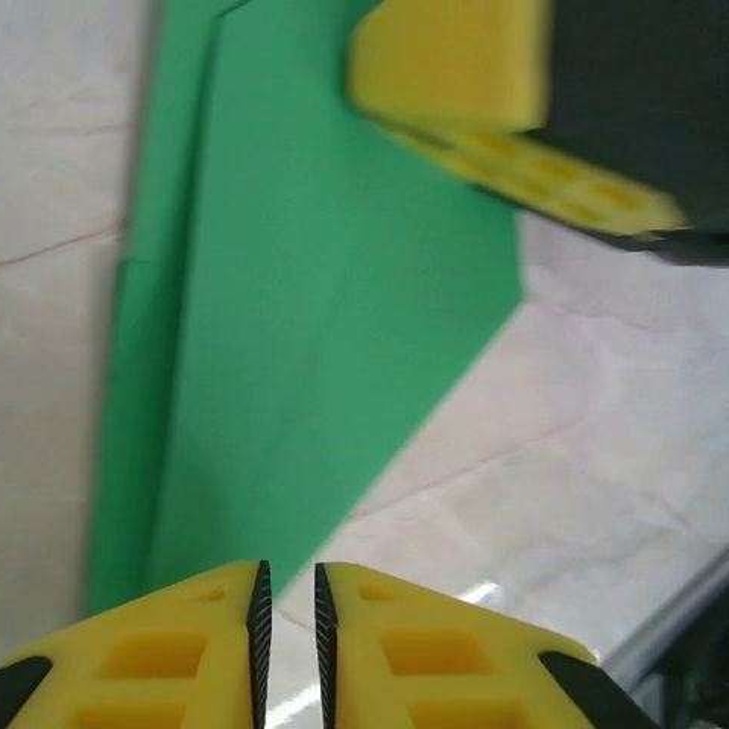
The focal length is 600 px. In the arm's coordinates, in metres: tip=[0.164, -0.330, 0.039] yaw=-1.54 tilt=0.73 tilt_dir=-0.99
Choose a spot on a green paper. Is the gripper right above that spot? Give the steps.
Green paper: pixel (354, 277)
Going straight down, the gripper lands at: (218, 546)
Error right in the image ≈ 0.032 m
Error up in the image ≈ 0.050 m
Image right, in the arm's axes = (cos(yaw), sin(yaw)) = (cos(-1.54), sin(-1.54)) = (0.031, -1.000)
Image up, in the arm's axes = (-sin(yaw), cos(yaw)) = (1.000, 0.031)
Move = error right × image right + error up × image up = 0.032 × (0.031, -1.000) + 0.050 × (1.000, 0.031) = (0.051, -0.030) m
Target = tip + move = (0.164, -0.330) + (0.051, -0.030) = (0.215, -0.360) m
Distance to move = √(0.051² + (-0.030)²) = 0.059 m
Lined up (within 0.02 m)? 0.059 ≥ 0.02, so no
